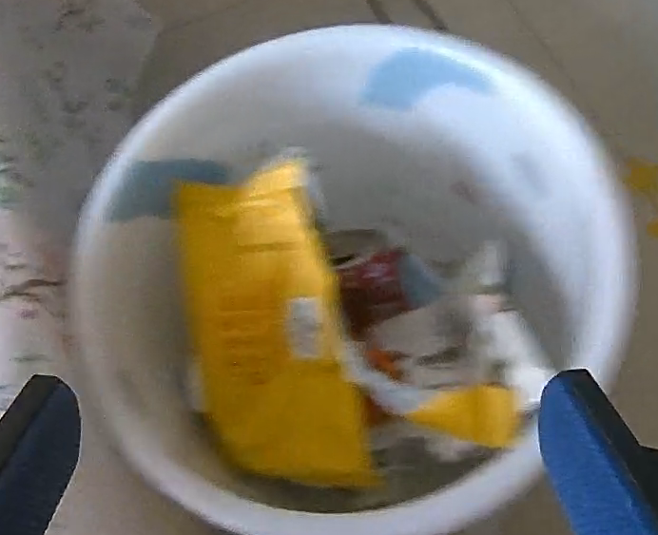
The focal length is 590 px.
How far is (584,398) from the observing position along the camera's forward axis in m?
0.098

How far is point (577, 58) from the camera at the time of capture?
559 mm

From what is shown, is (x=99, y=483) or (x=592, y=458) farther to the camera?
(x=99, y=483)

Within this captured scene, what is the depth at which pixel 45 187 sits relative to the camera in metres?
0.245

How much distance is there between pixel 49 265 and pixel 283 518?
0.408 feet

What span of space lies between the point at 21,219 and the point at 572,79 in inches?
19.39

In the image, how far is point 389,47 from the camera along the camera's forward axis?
9.80 inches

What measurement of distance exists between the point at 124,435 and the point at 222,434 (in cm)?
4.9

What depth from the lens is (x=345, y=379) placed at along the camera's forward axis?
23.6 centimetres

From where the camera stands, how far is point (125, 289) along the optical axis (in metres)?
0.236

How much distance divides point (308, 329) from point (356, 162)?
3.59 inches

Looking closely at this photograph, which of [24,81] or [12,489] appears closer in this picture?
[12,489]

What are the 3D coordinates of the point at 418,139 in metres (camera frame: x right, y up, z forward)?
(0.040, 0.056, 0.282)

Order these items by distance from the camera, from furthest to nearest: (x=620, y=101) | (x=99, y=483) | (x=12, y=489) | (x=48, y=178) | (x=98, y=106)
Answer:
1. (x=620, y=101)
2. (x=98, y=106)
3. (x=48, y=178)
4. (x=99, y=483)
5. (x=12, y=489)

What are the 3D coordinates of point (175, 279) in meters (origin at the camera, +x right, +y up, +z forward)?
(-0.062, -0.006, 0.260)

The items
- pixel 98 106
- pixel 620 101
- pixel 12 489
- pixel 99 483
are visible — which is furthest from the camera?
pixel 620 101

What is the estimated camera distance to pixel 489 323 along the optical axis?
249mm

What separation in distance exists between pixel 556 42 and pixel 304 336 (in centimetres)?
45.8

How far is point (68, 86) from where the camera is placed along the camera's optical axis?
13.58 inches

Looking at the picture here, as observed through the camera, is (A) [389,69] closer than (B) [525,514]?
Yes

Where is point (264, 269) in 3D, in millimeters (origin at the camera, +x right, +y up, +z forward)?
(-25, -1, 254)

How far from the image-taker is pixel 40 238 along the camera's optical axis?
0.232m

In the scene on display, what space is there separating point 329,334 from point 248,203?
62 millimetres
